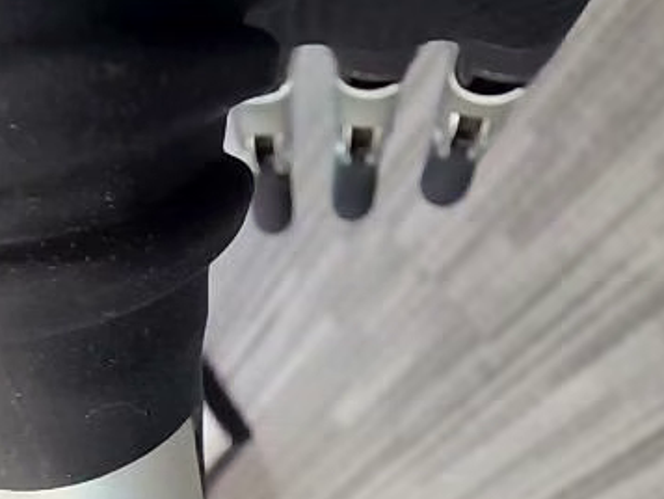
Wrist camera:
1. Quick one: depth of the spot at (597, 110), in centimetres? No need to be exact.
I'd estimate 57 centimetres.
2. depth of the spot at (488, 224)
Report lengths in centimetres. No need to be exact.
It's about 65 centimetres away.
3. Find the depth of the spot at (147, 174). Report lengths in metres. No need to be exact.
Maybe 0.06 metres.
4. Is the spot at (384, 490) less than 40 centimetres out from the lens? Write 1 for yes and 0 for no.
0
